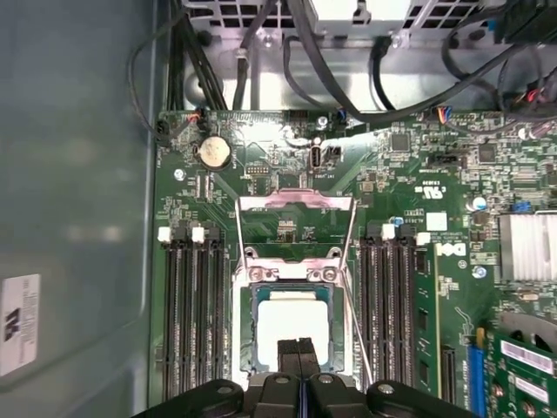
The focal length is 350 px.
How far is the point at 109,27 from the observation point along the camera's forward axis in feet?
0.56

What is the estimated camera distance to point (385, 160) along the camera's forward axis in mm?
229

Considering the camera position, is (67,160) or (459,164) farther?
(459,164)

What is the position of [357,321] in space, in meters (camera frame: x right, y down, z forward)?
(0.051, 0.069, 0.217)

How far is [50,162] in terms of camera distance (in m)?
0.13

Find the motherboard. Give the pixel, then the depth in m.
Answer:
(209, 188), 0.227 m

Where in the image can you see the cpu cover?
[296, 197]

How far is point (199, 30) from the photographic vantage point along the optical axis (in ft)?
0.81

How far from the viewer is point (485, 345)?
0.20 m

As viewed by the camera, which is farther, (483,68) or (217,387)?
(483,68)

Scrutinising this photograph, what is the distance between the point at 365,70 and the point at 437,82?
0.05 m

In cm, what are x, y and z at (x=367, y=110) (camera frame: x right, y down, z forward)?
(6.5, -7.3, 24.5)

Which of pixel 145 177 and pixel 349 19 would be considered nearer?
pixel 349 19

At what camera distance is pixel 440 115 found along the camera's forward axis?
0.21 m

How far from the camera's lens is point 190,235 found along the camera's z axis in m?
0.21

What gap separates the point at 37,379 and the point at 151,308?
98mm

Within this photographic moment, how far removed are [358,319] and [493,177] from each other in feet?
0.42

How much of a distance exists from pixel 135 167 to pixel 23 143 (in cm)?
9.0

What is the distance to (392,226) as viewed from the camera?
0.676 ft
